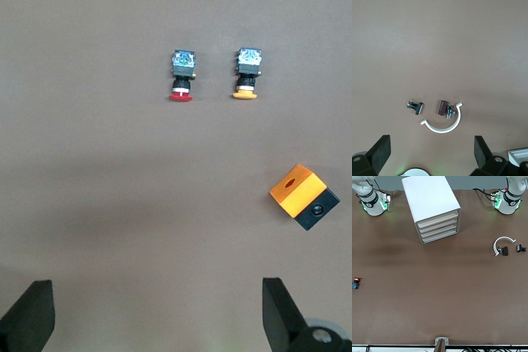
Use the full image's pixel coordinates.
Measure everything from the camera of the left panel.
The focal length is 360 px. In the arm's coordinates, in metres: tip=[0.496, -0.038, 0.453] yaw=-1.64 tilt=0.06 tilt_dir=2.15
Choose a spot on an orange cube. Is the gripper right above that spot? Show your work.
Orange cube: pixel (302, 196)
Where the gripper would land: (185, 150)
Error right in the picture ≈ 0.184 m
Error up in the picture ≈ -0.064 m
Picture right, in the arm's axes = (cos(yaw), sin(yaw)) = (cos(-1.64), sin(-1.64)) = (-0.069, -0.998)
Picture up, in the arm's axes = (-sin(yaw), cos(yaw)) = (0.998, -0.069)
Move = error right × picture right + error up × picture up = 0.184 × (-0.069, -0.998) + (-0.064) × (0.998, -0.069) = (-0.077, -0.179) m
Goal = tip + move = (0.496, -0.038) + (-0.077, -0.179) = (0.419, -0.217) m
Distance to move = √((-0.077)² + (-0.179)²) = 0.195 m
Lined up (within 0.02 m)? 0.195 ≥ 0.02, so no
